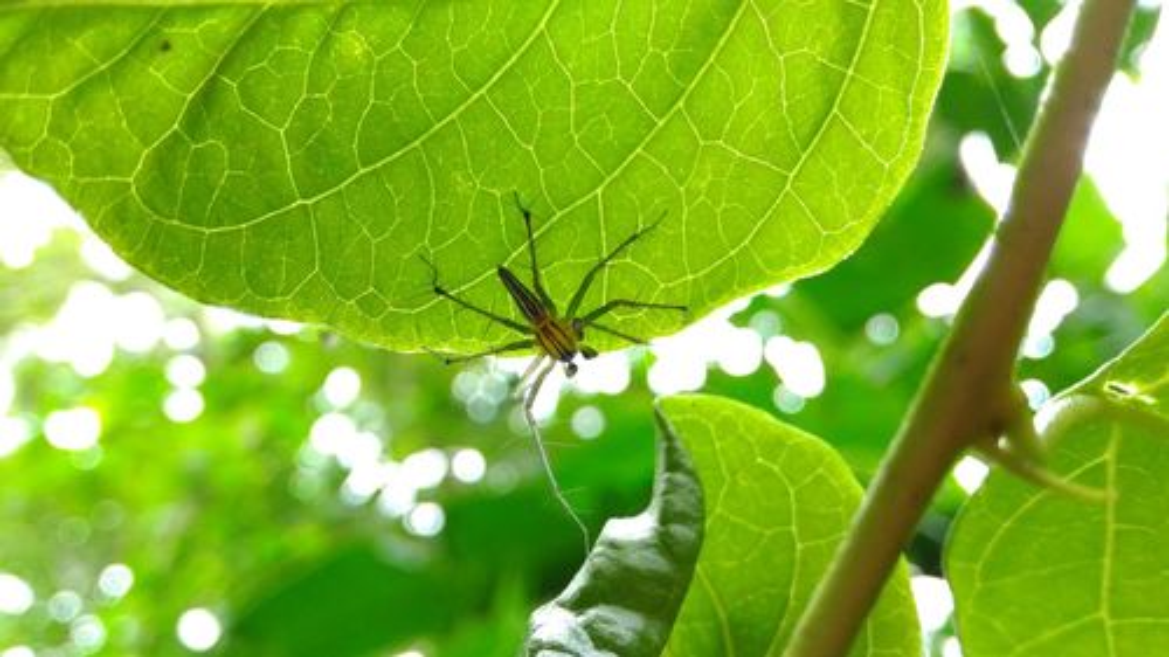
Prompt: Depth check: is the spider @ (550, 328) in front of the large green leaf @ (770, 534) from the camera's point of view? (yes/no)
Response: no

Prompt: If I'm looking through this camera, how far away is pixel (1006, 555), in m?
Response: 0.160 metres

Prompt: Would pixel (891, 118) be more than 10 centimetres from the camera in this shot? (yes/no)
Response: yes

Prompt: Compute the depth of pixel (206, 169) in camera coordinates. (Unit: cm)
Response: 15.5 centimetres

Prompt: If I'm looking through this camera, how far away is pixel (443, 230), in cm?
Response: 15.9 centimetres

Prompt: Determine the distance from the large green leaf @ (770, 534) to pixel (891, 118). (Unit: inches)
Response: 1.2 inches

